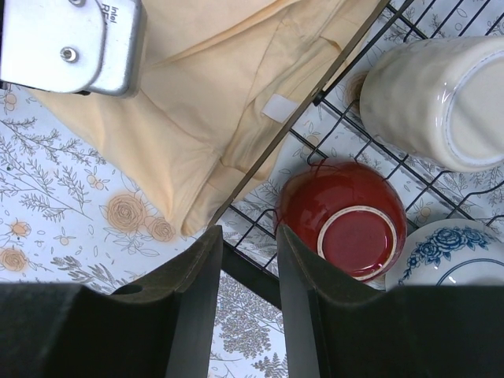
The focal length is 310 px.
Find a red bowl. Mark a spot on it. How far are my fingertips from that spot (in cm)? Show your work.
Where the fingertips would meet: at (249, 232), depth: about 14.9 cm
Red bowl: at (340, 206), depth: about 23.1 cm
Ahead = object depth - fingertip depth = 23.1 - 14.9 = 8.2 cm
Right of the fingertips: about 6.7 cm
Down from the fingertips: about -0.8 cm
Distance = sqrt(ahead^2 + right^2 + down^2) = sqrt(8.2^2 + 6.7^2 + (-0.8)^2) = 10.6 cm
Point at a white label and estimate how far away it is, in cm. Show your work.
Position in the image: (279, 108)
Edge pixels: (273, 119), (286, 98)
Span in pixels = sqrt((286 - 273)^2 + (119 - 98)^2) = 25 px
Actual span: about 2.3 cm
Distance from the camera = focal length * actual span / span in pixels = 310 * 2.3 / 25 = 28.5 cm
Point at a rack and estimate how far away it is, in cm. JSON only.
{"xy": [256, 275], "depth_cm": 29.1}
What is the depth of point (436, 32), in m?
0.26
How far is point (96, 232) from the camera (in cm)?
32.7
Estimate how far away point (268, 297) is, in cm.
26.8
